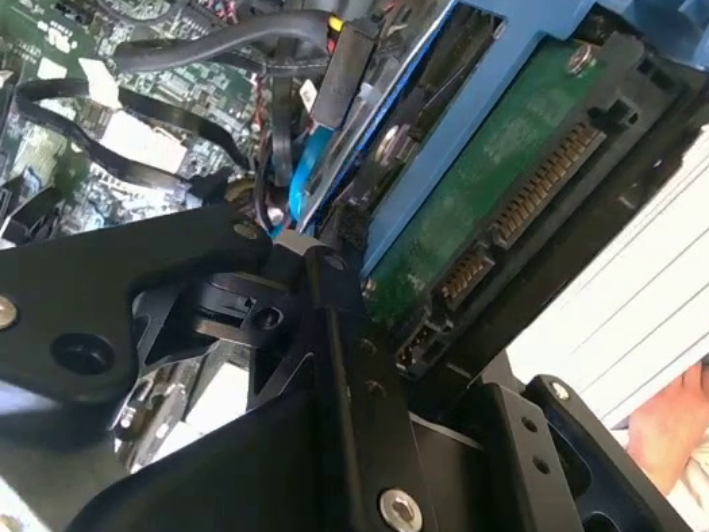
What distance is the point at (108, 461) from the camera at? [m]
About 0.067 meters from the camera.
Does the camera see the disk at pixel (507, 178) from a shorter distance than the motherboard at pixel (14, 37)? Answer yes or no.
yes
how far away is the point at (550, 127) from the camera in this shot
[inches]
3.6 inches or so.
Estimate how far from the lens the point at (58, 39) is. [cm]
29.3 centimeters.
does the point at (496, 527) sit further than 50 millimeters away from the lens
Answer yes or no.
yes
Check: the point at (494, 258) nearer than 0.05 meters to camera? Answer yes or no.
no
